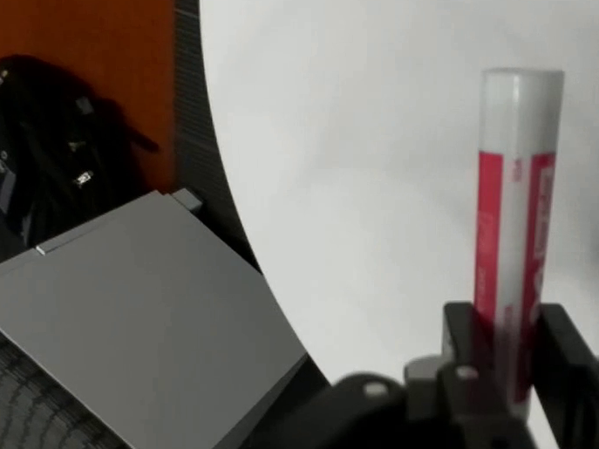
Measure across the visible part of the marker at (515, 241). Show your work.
Physical size ≈ 1.7 cm
Endpoints: (476, 238), (546, 244)
Size in pixels = √((546 - 476)² + (244 - 238)²) = 70 px
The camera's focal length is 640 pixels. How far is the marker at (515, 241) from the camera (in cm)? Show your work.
Depth = focal length × physical size / size in pixels = 640 × 1.7 / 70 = 15.5 cm
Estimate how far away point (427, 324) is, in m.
0.399
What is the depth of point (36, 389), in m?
0.919
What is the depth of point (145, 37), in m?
1.268
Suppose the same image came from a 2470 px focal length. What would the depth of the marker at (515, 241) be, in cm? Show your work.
Depth = focal length × physical size / size in pixels = 2470 × 1.7 / 70 = 60.0 cm
